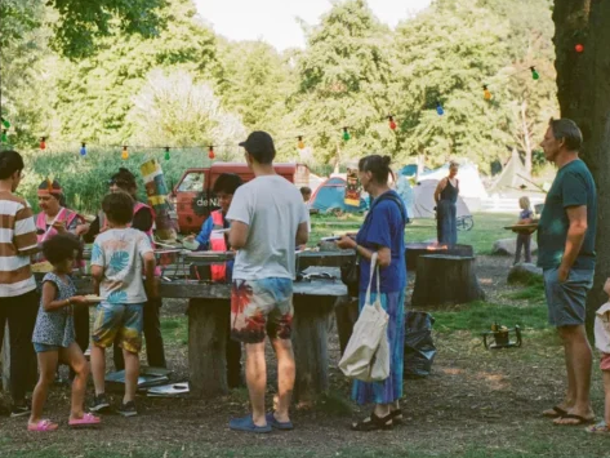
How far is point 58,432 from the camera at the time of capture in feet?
20.8

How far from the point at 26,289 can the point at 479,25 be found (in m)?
54.7

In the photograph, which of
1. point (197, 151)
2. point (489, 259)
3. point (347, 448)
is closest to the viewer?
point (347, 448)

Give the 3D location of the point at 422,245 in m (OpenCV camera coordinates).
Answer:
(1.83, 0.26, 16.23)

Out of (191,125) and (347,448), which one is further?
(191,125)

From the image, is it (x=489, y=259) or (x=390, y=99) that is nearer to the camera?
(x=489, y=259)

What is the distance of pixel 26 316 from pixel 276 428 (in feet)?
6.11

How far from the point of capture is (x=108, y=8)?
17.2m

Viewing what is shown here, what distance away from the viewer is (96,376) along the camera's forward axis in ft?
22.2

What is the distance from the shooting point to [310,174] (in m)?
43.0

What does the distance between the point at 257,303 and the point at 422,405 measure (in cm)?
178

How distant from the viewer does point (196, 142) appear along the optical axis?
43629 millimetres

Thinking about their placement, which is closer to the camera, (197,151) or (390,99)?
(197,151)

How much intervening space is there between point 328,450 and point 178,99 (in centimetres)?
4075

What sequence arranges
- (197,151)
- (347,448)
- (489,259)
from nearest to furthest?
(347,448), (489,259), (197,151)

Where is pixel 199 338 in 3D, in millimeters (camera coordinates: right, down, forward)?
(-756, 783, 7404)

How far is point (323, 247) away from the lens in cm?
906

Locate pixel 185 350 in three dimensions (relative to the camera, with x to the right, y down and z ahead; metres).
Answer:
(-1.15, 1.17, 9.97)

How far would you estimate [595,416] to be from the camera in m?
6.71

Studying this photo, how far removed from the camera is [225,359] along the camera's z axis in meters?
7.52

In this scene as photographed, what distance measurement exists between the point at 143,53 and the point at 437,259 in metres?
46.4

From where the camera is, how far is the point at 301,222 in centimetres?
639

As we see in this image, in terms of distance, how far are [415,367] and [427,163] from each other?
167 ft
